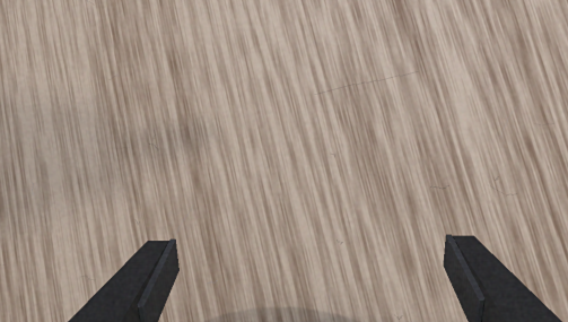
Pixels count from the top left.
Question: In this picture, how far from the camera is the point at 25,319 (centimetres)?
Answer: 32.0 centimetres

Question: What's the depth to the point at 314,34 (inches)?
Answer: 12.5 inches

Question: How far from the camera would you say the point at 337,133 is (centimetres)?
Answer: 30.5 centimetres

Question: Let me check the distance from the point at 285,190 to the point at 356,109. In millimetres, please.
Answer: 64 millimetres

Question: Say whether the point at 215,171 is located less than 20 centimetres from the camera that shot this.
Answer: No

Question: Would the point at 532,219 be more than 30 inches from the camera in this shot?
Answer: No

